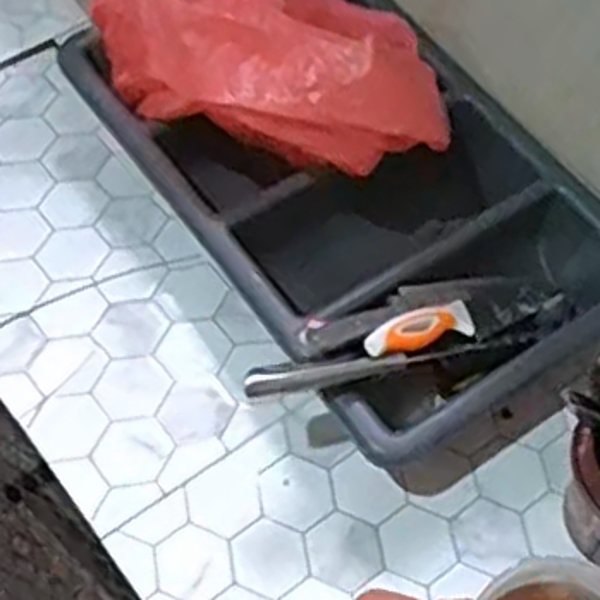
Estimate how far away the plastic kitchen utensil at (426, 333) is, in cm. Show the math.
Edge pixels: (363, 345), (471, 317)
Real size ≈ 8.6 cm
Apparent size = sqrt((471 - 363)^2 + (345 - 317)^2) = 112 px
Focal length ≈ 1010 px
Distance from the camera = focal length * real size / apparent size = 1010 * 8.6 / 112 = 77.6 cm
